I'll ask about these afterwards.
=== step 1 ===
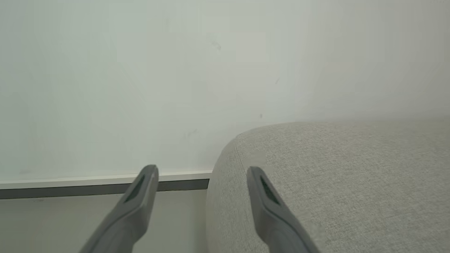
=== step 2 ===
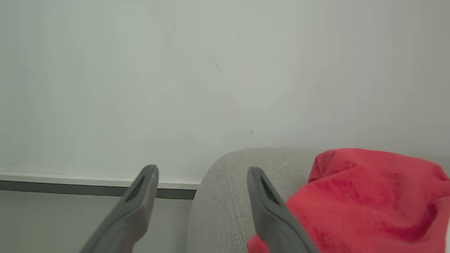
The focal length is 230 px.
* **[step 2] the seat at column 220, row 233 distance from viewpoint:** 25.0 centimetres
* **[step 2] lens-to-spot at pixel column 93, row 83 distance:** 52.5 centimetres
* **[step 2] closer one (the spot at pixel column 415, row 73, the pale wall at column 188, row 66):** The pale wall at column 188, row 66
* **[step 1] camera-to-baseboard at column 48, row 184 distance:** 60.2 centimetres
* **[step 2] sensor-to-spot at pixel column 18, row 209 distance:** 53.6 centimetres
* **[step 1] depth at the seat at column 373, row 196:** 21.1 centimetres
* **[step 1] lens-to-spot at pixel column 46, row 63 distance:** 48.7 centimetres
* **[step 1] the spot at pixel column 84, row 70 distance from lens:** 50.9 centimetres
